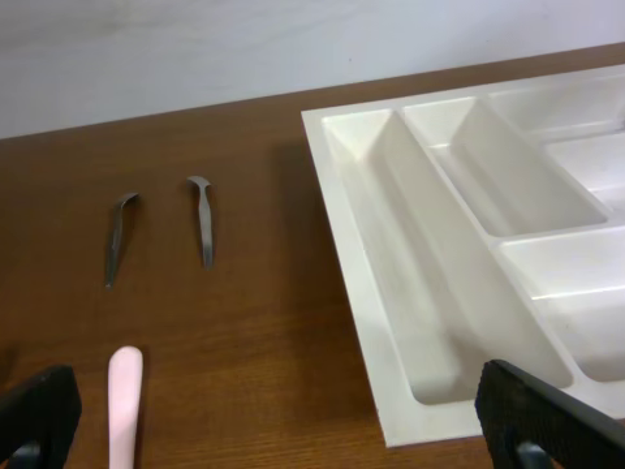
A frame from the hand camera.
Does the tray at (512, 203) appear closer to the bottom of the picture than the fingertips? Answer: no
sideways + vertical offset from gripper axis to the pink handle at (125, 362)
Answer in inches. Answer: 4.0 inches to the left, 4.8 inches down
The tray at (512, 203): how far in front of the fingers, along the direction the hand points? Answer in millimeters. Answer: about 257 millimeters
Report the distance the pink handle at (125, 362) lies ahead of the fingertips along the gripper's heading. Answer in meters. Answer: about 0.138 meters
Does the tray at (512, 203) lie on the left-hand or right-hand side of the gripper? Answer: right
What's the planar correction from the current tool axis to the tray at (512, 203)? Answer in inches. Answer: 7.6 inches to the right, 2.3 inches down
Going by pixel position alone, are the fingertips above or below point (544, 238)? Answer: below
